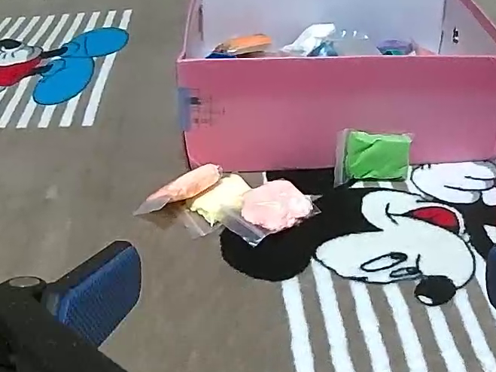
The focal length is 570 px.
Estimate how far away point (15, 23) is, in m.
0.733
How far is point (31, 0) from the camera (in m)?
0.803
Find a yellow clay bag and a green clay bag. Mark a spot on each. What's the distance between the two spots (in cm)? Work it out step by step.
Yellow clay bag: pixel (220, 201), depth ≈ 43.6 cm
Green clay bag: pixel (376, 156), depth ≈ 46.9 cm
Difference across the image ≈ 13.0 cm
Depth difference = 46.9 - 43.6 = 3.3 cm
Total distance = √(difference across the image² + depth difference²) = √(13.0² + 3.3²) = 13.4 cm
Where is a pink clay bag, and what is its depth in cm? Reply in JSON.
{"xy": [276, 205], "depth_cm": 42.8}
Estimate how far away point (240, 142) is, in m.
0.465
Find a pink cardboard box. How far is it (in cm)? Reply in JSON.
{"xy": [350, 103], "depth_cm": 45.5}
